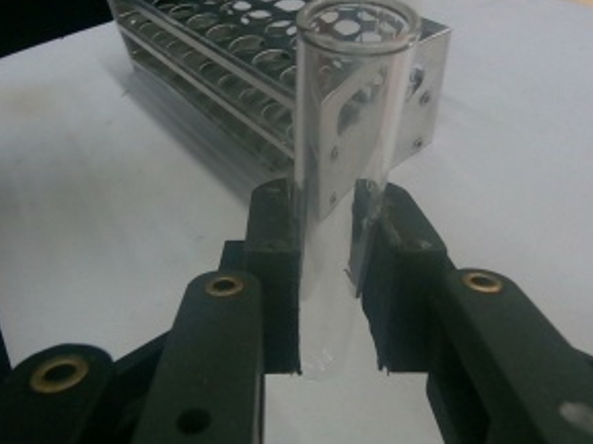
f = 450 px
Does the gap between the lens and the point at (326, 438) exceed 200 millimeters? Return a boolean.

false

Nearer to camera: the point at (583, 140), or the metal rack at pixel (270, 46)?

I'd say the metal rack at pixel (270, 46).

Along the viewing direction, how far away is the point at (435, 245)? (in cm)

Around 7.7 centimeters.

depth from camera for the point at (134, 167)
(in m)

The point at (134, 167) sits about 0.293 meters away.

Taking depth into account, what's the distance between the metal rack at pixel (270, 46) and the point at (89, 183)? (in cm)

Approximately 14.8 centimeters.

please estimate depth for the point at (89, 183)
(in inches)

Roughly 11.3 inches.

